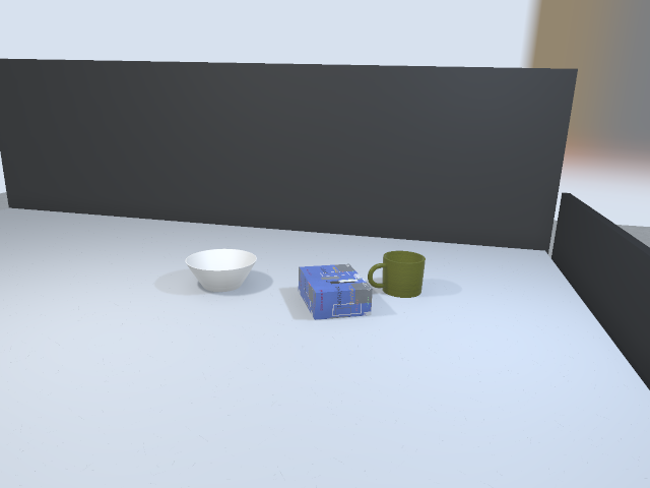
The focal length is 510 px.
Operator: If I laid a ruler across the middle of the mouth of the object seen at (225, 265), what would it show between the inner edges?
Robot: 14.0 cm
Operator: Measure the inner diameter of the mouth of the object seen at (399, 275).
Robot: 7.8 cm
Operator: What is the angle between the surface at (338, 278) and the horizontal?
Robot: 0°
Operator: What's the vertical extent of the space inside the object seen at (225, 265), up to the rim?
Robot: 5.4 cm
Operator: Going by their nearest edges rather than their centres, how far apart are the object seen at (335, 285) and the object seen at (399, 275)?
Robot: 2.4 cm
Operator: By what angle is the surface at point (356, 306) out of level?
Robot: 90°
